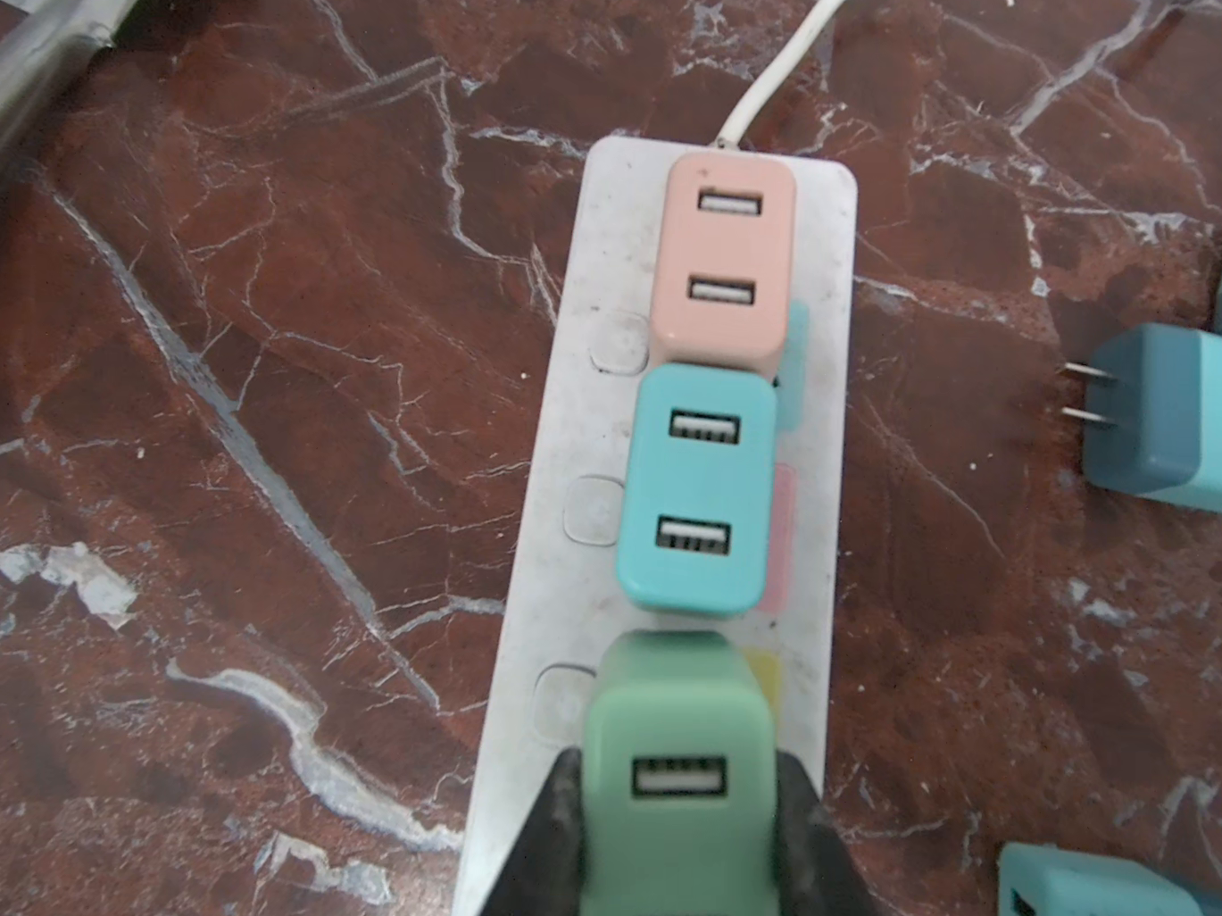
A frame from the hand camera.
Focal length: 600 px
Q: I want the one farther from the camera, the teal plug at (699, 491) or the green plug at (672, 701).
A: I'd go with the teal plug.
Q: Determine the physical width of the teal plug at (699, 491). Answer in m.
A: About 0.025 m, judging by the image.
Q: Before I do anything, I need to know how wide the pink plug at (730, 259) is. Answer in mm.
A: Something like 25 mm.
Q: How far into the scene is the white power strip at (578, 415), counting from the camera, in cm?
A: 15.5 cm from the camera.
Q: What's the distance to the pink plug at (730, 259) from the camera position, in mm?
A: I'd estimate 114 mm.
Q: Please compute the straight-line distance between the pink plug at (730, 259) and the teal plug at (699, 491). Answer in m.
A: approx 0.042 m
